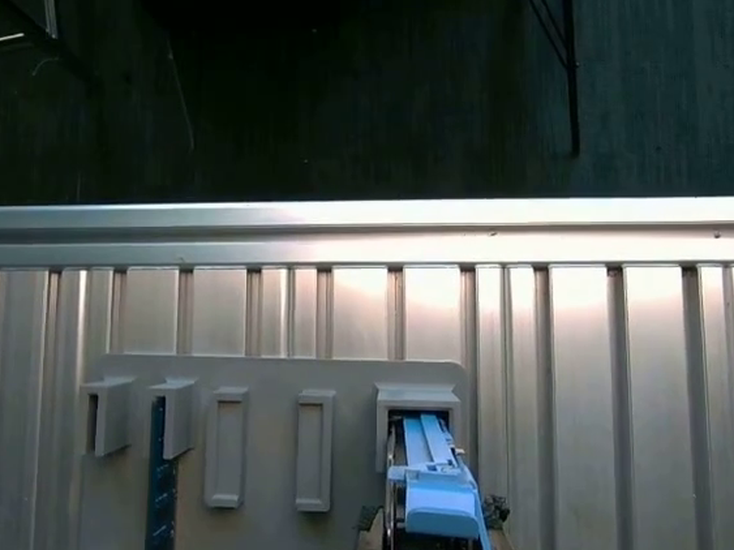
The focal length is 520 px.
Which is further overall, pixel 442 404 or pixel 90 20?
pixel 90 20

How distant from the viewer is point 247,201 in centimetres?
108.0

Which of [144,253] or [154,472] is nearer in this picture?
[154,472]

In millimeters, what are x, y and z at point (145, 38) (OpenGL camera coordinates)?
(-480, 512, -1100)

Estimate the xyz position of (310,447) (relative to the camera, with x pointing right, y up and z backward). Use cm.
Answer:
(-2.9, -8.8, -26.2)

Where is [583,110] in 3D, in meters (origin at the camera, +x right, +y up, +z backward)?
(0.446, 0.340, -1.061)

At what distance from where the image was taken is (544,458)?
0.278m

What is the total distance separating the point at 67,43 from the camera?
3.607ft

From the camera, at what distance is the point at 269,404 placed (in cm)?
26.8

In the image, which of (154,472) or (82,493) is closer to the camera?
(154,472)

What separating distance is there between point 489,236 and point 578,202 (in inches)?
2.02

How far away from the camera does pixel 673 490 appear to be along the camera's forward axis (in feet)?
0.911

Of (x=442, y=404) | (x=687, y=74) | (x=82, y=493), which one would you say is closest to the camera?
(x=442, y=404)

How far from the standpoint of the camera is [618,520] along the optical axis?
27.7cm

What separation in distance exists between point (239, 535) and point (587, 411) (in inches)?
7.72

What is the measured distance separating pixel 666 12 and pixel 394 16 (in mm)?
566

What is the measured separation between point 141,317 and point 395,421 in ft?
0.487

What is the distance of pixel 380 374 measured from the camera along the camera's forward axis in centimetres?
27.0

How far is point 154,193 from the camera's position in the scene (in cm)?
108.4

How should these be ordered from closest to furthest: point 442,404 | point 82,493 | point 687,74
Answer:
point 442,404 < point 82,493 < point 687,74

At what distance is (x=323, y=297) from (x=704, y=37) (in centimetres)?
118.1

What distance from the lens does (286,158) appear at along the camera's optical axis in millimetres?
1079

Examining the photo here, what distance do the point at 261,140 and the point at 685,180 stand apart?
87.9 cm
